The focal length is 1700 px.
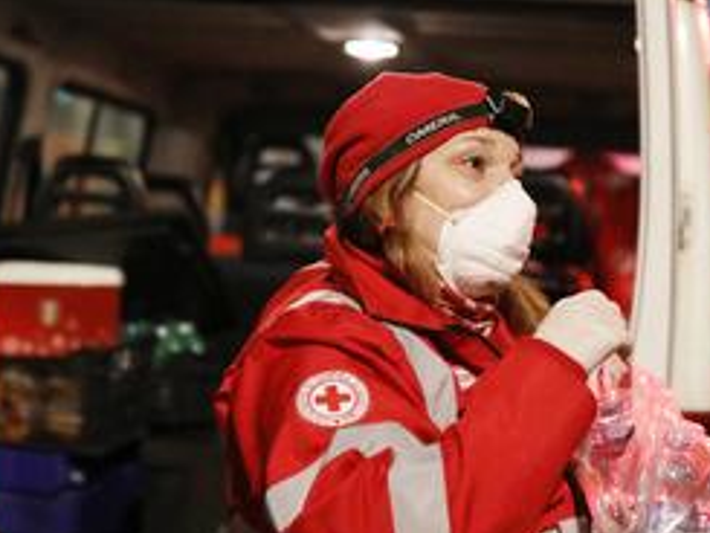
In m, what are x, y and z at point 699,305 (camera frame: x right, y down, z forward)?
(0.64, 0.07, 3.11)

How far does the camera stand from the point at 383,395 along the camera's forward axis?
1.96 meters

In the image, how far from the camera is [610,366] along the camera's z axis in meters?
2.29

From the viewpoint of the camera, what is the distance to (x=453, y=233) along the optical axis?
2.12 meters

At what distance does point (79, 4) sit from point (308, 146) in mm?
1535

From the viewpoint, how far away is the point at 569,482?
2.13m

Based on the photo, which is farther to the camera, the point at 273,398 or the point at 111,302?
the point at 111,302

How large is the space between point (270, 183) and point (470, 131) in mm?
3648

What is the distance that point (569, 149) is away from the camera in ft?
18.6

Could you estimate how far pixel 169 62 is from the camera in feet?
20.4

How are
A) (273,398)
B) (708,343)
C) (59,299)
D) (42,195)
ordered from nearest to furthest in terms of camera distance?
(273,398)
(708,343)
(59,299)
(42,195)

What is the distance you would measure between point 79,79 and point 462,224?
4.12 m

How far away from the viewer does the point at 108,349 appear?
4.33 metres

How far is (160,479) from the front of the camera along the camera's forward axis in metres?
3.92

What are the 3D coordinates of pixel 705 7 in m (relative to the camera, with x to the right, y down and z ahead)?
(0.74, -0.55, 3.54)

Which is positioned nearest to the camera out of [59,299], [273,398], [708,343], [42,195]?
[273,398]

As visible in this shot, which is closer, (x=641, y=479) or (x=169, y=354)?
(x=641, y=479)

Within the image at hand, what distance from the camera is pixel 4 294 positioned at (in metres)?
4.33

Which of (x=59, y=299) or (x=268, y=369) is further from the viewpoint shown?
(x=59, y=299)

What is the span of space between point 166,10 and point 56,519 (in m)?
1.78

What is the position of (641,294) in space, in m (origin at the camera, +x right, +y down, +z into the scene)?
(0.49, 0.05, 2.88)

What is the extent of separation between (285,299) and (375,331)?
0.18 meters

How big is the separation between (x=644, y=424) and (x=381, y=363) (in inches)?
17.1
